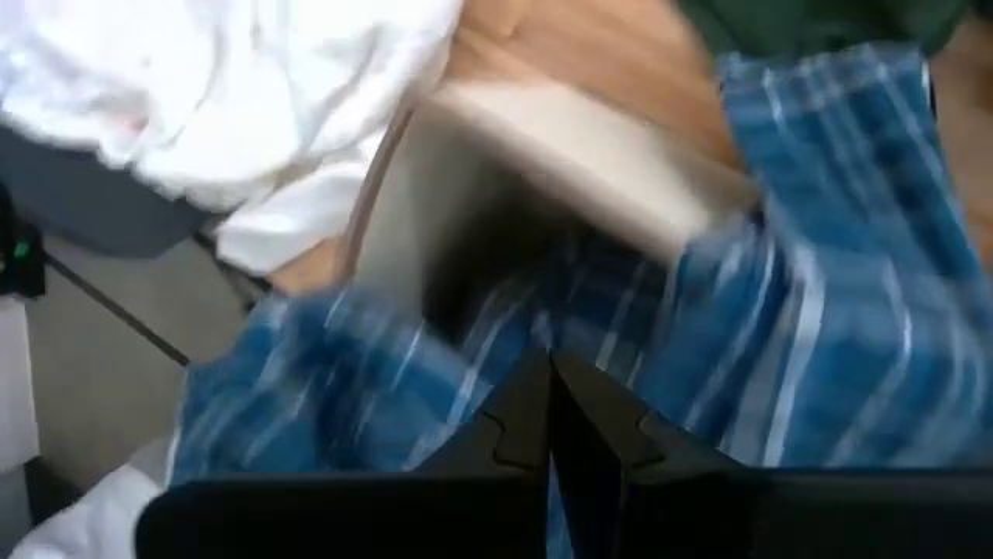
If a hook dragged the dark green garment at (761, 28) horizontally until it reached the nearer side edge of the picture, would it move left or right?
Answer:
Right.
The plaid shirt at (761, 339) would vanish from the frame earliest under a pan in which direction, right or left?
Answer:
Left.
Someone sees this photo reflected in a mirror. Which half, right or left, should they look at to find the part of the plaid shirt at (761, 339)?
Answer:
Left.
